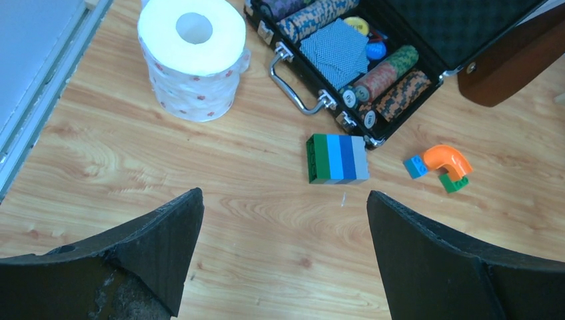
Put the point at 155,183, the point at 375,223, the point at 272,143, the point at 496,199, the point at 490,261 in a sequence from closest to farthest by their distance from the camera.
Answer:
the point at 490,261, the point at 375,223, the point at 155,183, the point at 272,143, the point at 496,199

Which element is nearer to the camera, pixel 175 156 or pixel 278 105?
pixel 175 156

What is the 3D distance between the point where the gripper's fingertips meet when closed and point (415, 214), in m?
0.064

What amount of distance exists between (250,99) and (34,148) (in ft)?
0.871

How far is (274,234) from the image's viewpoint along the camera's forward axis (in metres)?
0.371

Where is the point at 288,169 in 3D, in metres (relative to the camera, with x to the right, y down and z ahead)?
(0.001, 0.010, 0.404)

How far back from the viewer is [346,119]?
1.347ft

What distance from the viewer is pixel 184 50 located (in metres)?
0.287

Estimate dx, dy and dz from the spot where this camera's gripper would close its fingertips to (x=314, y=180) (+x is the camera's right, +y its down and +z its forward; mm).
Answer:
(38, 7, 243)

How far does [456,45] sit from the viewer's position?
48.0 centimetres

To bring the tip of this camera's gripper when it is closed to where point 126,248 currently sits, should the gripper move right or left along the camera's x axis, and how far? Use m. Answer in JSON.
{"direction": "left", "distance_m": 0.042}

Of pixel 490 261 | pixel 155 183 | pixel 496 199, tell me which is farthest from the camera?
pixel 496 199

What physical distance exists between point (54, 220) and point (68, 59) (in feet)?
0.738

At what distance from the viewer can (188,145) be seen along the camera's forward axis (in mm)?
375

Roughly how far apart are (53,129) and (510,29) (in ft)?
2.124

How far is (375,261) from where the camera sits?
39.7 centimetres

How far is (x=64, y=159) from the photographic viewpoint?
33.0cm

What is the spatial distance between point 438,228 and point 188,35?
0.307 meters

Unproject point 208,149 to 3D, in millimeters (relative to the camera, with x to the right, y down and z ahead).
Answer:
(-104, -17, 381)

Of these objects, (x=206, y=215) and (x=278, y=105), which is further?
(x=278, y=105)

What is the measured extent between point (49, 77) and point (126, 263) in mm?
458

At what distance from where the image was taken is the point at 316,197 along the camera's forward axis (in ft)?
1.320

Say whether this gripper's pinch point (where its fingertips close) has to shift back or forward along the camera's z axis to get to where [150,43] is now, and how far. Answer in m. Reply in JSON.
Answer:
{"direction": "forward", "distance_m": 0.130}

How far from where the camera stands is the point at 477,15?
17.68 inches

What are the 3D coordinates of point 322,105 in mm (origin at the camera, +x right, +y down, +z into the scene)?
(50, -82, 418)

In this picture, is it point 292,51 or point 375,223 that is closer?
point 375,223

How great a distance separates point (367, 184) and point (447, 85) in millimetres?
282
